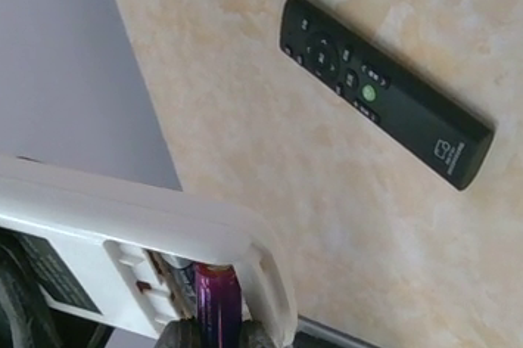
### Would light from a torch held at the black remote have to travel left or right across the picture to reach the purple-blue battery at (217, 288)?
left

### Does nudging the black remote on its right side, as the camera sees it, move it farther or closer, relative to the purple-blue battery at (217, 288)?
closer

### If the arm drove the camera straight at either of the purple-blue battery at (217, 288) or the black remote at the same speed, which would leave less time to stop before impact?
the purple-blue battery

